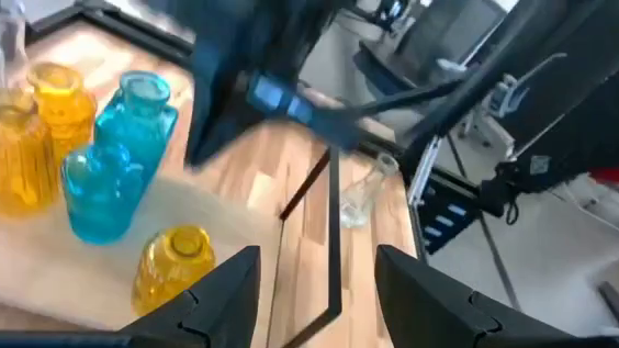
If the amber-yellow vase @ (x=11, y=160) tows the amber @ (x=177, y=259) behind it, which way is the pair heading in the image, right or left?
left
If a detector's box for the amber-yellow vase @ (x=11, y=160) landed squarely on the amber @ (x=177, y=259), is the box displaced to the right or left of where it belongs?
right
